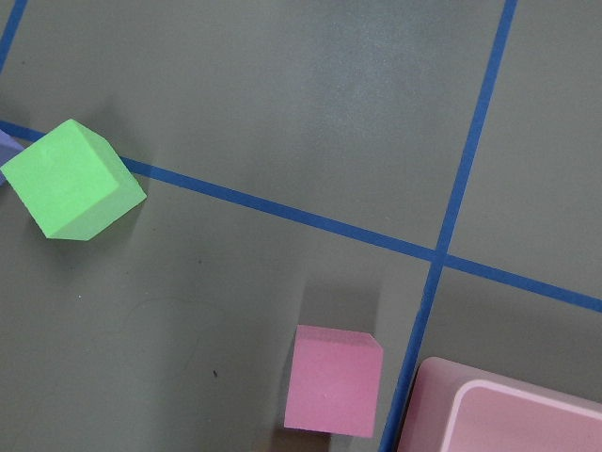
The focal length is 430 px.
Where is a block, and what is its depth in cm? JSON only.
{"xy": [70, 178], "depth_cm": 29.9}
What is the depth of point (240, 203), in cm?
35.9
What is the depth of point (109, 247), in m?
0.36
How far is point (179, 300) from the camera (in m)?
0.35
